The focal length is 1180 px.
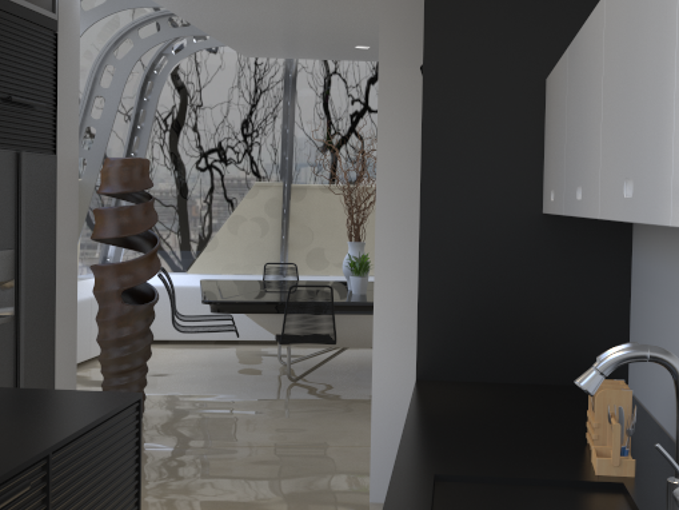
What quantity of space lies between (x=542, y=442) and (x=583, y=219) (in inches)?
52.4

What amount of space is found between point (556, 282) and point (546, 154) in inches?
19.8

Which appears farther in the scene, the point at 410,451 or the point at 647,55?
the point at 410,451

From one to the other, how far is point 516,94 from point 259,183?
834 centimetres

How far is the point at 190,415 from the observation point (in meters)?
8.46

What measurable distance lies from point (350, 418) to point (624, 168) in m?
6.34

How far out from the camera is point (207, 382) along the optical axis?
10.0 m

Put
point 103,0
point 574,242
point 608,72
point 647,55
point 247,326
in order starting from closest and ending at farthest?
point 647,55 < point 608,72 < point 574,242 < point 103,0 < point 247,326

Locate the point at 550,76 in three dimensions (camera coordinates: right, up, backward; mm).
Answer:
(772, 653, -4341)

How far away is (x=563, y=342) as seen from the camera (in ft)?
15.0

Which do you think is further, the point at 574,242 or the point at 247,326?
the point at 247,326

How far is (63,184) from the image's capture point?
7404mm

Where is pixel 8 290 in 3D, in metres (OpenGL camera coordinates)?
(-1.85, -0.20, -6.61)

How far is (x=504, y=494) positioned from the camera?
115 inches

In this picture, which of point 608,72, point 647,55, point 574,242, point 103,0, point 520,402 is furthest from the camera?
point 103,0

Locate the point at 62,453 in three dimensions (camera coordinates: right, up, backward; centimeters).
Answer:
(-79, -57, -338)

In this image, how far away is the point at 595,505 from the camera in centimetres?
282

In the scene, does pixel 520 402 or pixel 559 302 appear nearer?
pixel 520 402

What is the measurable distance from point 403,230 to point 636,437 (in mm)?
2624

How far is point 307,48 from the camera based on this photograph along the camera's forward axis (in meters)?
10.5

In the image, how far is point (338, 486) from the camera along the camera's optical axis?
21.2ft

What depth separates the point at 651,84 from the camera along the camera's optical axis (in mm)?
1996

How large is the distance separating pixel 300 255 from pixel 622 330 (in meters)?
8.69
